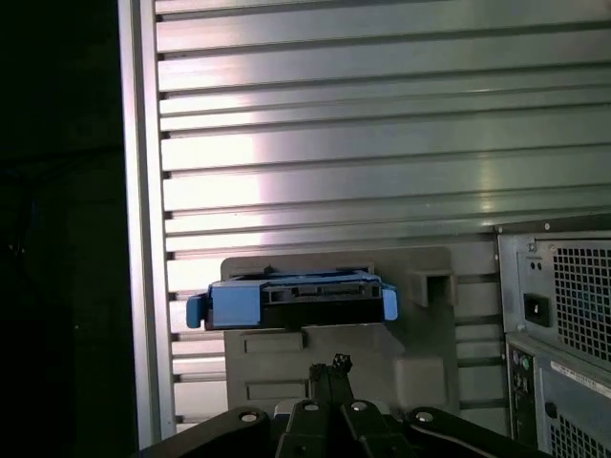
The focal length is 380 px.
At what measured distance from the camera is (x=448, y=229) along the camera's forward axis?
0.361 metres

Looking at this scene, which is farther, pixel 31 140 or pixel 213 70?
pixel 31 140

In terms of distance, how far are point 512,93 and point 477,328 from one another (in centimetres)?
22.9

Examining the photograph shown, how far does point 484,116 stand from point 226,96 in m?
0.251

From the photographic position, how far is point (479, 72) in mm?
363

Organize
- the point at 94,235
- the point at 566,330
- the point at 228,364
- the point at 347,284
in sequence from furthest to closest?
the point at 94,235, the point at 228,364, the point at 566,330, the point at 347,284

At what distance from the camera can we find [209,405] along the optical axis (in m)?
0.362

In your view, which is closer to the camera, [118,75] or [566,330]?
[566,330]

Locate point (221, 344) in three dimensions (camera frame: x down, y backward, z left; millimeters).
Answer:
(107, -364, 79)

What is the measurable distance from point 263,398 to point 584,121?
0.402m

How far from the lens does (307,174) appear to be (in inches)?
14.44

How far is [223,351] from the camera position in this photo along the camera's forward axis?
1.193 feet

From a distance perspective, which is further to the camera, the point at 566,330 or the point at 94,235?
the point at 94,235

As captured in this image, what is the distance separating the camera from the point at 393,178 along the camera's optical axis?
1.194 feet

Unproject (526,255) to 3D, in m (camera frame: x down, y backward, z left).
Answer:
(0.018, -0.329, -0.195)

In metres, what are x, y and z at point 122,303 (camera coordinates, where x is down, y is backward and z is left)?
(0.219, -1.181, 0.569)

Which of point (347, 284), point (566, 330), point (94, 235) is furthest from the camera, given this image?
point (94, 235)

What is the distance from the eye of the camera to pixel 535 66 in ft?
1.185

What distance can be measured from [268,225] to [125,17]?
0.254 m

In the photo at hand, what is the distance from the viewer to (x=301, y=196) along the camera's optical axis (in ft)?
1.202

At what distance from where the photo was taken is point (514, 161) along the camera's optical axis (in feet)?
1.182

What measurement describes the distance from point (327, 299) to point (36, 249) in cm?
130.9

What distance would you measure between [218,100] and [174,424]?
0.318 m
